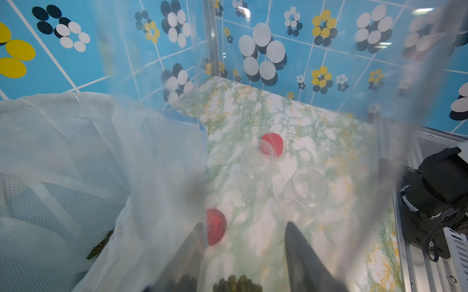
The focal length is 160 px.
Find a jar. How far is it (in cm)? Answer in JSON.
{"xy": [257, 154], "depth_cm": 47.1}
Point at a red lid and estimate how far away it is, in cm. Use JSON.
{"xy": [217, 224], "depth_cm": 34.2}
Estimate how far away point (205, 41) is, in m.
0.68
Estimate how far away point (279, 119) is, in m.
0.58
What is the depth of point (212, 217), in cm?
35.0
